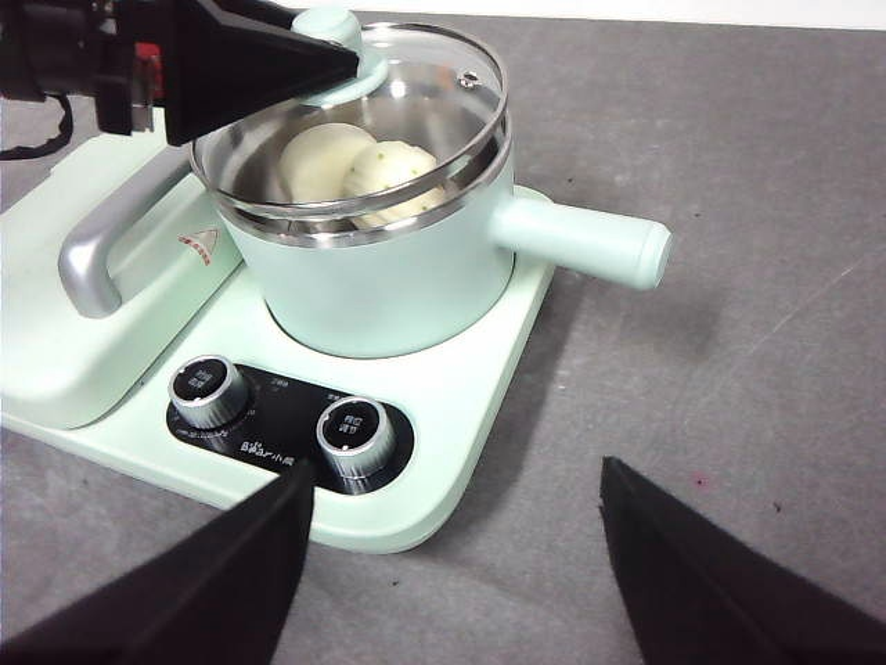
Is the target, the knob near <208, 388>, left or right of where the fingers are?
From what I can see, left.
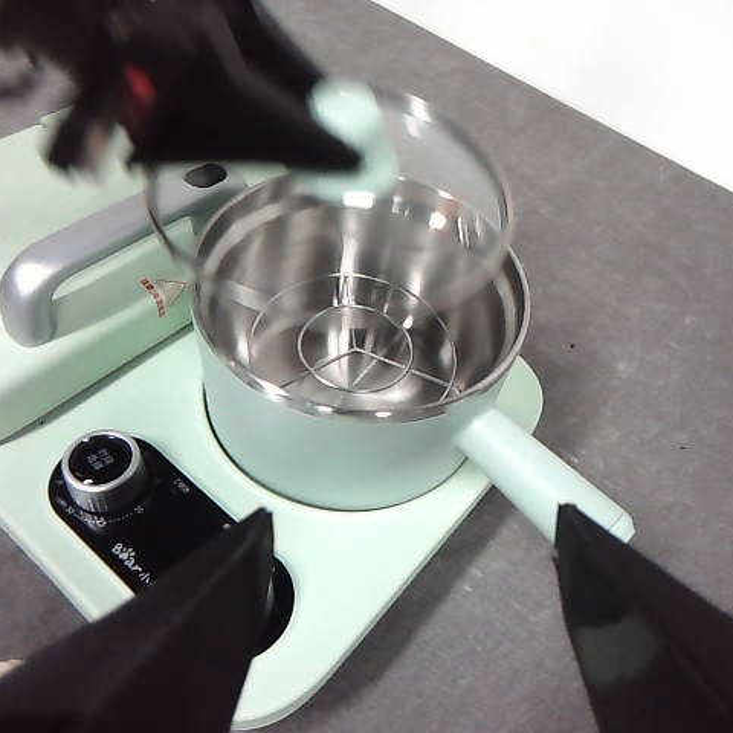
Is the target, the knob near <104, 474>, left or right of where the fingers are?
From what I can see, left.
